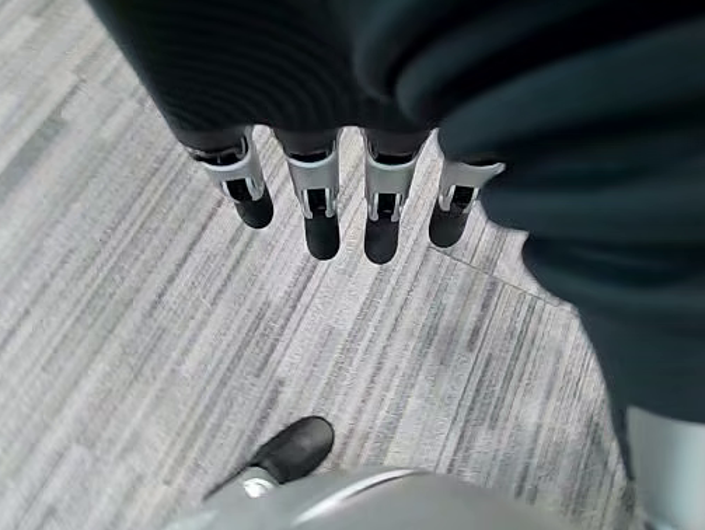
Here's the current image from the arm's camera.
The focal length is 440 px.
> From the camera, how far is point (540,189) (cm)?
7.2 cm
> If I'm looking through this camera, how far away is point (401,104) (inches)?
3.2 in
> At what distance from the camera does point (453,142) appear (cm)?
7.7 cm
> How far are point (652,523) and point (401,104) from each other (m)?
0.117 m
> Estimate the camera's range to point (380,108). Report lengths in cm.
9.2 cm
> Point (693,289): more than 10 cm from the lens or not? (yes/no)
no
